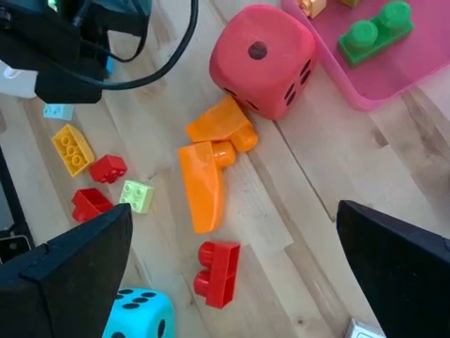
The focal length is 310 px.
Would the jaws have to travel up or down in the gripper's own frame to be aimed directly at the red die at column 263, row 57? Up.
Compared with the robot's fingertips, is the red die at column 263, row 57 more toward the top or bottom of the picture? Top.
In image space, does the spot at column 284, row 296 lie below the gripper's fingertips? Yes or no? Yes.
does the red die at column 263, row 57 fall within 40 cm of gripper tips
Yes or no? Yes.
